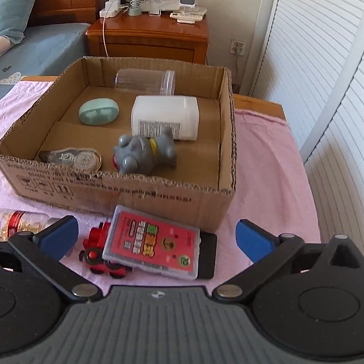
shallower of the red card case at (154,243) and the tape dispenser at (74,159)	the red card case
